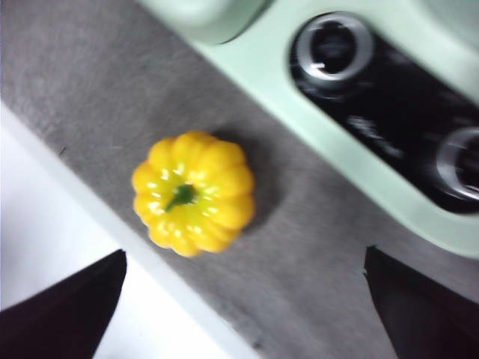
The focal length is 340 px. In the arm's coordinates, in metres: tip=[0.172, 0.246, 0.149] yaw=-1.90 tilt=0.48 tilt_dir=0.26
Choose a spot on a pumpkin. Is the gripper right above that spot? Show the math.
Pumpkin: pixel (195, 193)
Spot straight below the gripper: (293, 224)
Error right in the image ≈ -0.054 m
Error up in the image ≈ 0.022 m
Image right, in the arm's axes = (cos(yaw), sin(yaw)) = (cos(-1.90), sin(-1.90)) = (-0.323, -0.946)
Image up, in the arm's axes = (-sin(yaw), cos(yaw)) = (0.946, -0.323)
Move = error right × image right + error up × image up = -0.054 × (-0.323, -0.946) + 0.022 × (0.946, -0.323) = (0.038, 0.044) m
Target = tip + move = (0.172, 0.246) + (0.038, 0.044) = (0.210, 0.290) m
Distance to move = √(0.038² + 0.044²) = 0.058 m
Lined up (within 0.02 m)? 0.058 ≥ 0.02, so no
